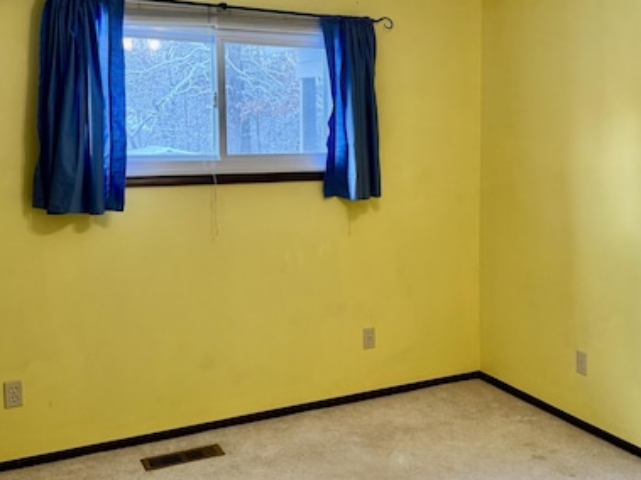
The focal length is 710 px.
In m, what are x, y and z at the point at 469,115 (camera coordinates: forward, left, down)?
(3.95, -0.85, -0.71)

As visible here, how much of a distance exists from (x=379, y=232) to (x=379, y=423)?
3.18 ft

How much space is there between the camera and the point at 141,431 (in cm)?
345

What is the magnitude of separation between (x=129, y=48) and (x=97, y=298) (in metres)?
1.12

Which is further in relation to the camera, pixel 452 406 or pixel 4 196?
pixel 452 406

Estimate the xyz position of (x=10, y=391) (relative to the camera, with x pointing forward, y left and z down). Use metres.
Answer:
(3.20, 1.28, 0.62)

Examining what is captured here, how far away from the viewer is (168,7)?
10.6 ft

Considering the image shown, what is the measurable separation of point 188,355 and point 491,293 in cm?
169

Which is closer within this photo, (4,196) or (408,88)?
(4,196)

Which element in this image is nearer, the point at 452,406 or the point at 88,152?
the point at 88,152

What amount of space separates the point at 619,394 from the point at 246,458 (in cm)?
170

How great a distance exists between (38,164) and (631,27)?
8.53 feet

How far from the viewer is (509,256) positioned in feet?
12.6

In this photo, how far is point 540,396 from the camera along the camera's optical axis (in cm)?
369

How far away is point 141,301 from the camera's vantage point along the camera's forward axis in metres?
3.36

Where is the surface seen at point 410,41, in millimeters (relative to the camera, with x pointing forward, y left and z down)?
(3736, -485, -1076)

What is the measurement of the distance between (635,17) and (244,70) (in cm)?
182

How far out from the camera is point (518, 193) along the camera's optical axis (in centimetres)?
373

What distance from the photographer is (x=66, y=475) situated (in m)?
3.16

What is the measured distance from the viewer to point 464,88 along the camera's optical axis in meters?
3.92

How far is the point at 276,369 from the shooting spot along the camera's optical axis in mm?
3664
